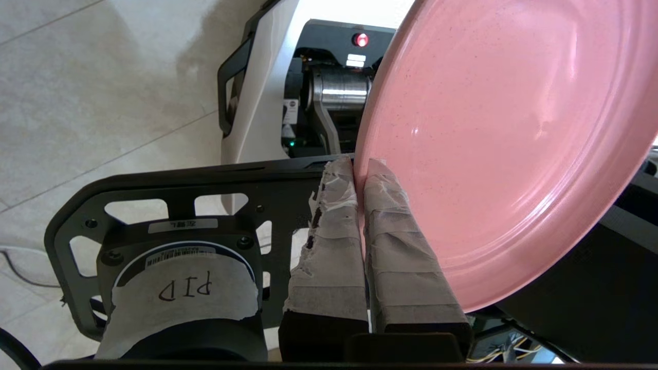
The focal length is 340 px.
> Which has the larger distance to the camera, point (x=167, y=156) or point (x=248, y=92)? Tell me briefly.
Looks like point (x=167, y=156).
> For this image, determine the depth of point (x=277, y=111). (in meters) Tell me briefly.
0.724 meters or so.
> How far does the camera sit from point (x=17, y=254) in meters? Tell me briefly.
It's roughly 0.942 meters from the lens.
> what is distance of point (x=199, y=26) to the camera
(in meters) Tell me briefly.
It's roughly 0.808 meters from the lens.
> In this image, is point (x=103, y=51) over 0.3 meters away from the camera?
Yes.
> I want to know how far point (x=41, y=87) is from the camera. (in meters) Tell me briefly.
That's 0.762 meters.
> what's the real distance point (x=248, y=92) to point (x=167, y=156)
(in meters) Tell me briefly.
About 0.401 meters apart.
